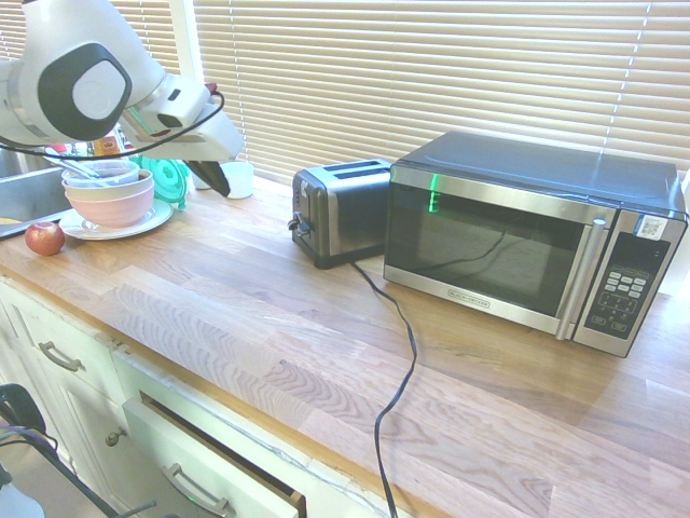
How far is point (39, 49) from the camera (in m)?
0.438
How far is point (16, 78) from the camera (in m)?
0.441
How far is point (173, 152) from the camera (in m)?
0.647
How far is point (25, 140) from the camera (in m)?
0.496
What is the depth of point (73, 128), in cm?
45.7
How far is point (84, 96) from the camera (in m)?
0.452
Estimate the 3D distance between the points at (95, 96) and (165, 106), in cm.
9.3
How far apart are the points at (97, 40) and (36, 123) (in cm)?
11.3
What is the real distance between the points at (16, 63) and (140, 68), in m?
0.123
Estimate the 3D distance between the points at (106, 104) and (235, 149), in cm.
17.1
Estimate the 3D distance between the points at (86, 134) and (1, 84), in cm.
9.5
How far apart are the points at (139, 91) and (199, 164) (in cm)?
15.1
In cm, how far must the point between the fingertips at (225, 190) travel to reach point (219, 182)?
3.4
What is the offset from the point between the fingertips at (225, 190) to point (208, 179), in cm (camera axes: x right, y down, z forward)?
-1.8, -1.2, -3.7
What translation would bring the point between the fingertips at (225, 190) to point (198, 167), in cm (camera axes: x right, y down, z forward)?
-2.6, -2.6, -6.1
